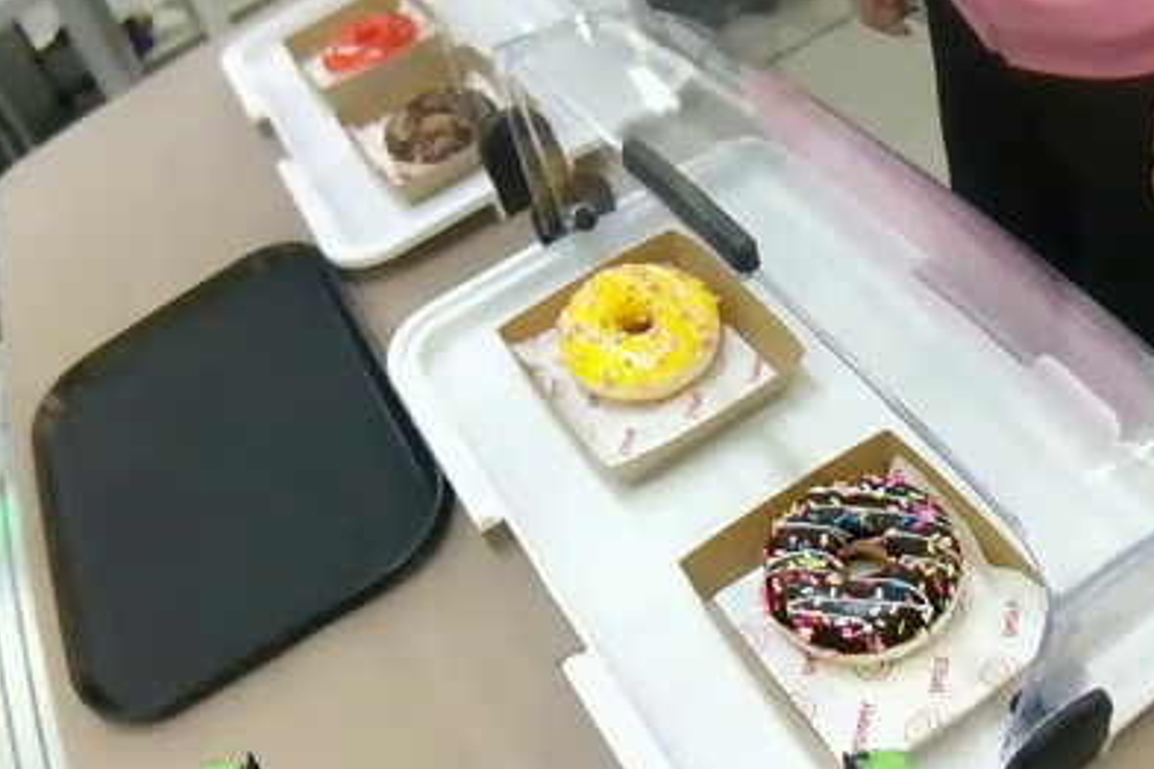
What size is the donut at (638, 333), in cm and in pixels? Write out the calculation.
Real span ≈ 9.3 cm
Edge pixels: (559, 333), (720, 333)
Apparent span = 720 − 559 = 161 px
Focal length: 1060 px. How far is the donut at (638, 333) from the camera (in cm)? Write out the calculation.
Distance from the camera = focal length × real span ÷ apparent span = 1060 × 9.3 ÷ 161 = 61.2 cm
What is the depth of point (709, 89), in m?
0.500
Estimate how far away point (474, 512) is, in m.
0.567
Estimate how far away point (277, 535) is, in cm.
62.3
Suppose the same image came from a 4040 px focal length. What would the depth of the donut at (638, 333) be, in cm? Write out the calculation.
Distance from the camera = focal length × real span ÷ apparent span = 4040 × 9.3 ÷ 161 = 233.4 cm
